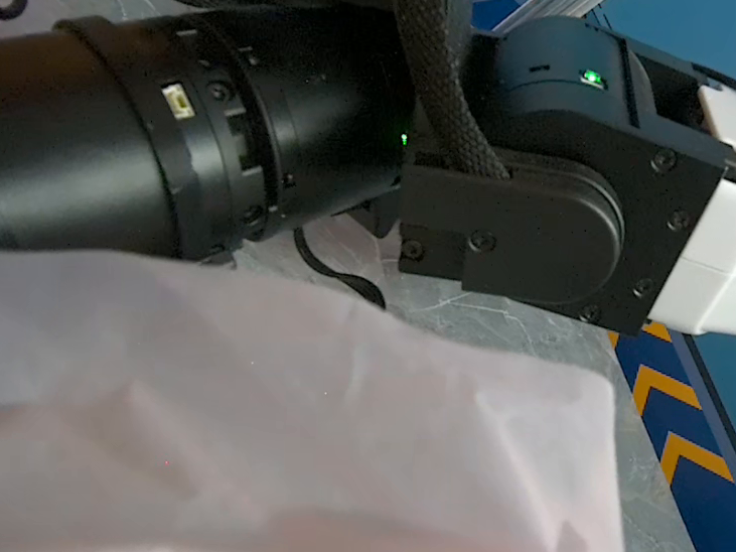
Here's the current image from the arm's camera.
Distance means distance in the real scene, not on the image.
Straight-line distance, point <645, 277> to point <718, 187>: 31 mm.
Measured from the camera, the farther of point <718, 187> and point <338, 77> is point <338, 77>.
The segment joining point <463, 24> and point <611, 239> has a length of 63 mm.
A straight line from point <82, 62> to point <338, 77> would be 52 mm long.
